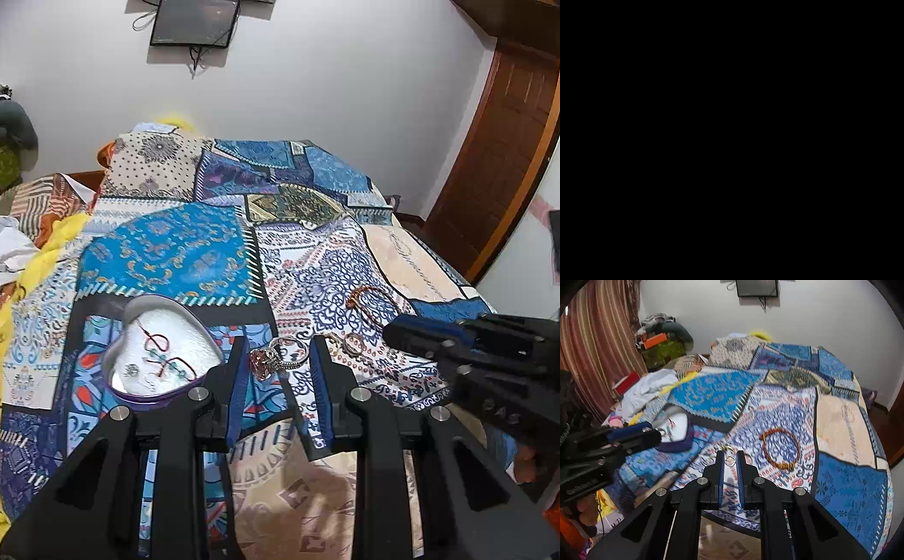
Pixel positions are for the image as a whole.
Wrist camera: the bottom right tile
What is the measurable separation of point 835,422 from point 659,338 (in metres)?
1.678

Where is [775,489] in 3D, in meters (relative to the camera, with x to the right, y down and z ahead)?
(0.029, 0.040, 0.069)

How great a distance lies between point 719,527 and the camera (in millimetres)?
105

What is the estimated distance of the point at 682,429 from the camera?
9.79 inches

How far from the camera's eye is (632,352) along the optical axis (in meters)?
1.246

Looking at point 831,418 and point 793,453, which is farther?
point 831,418

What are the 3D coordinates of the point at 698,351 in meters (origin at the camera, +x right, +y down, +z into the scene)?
(-0.391, -0.975, 1.610)

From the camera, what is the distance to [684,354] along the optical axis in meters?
1.623

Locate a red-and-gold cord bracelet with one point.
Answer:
(780,448)

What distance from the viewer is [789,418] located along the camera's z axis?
0.203 metres

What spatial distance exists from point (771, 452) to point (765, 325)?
142.9 centimetres

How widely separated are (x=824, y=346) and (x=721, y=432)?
4.854 feet

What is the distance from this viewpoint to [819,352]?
540mm

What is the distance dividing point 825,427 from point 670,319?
6.160ft

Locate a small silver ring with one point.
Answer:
[729, 460]

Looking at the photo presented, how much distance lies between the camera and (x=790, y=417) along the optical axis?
0.207 m

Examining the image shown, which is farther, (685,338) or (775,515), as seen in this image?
(685,338)

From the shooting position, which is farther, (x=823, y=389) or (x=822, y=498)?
(x=823, y=389)

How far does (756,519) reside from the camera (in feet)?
0.358
